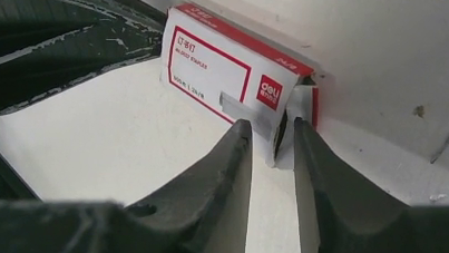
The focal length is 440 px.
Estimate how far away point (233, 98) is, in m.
0.162
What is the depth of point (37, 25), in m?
0.157
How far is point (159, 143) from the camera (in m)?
0.230
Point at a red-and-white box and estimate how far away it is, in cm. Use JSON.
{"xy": [220, 66], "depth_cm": 16.3}
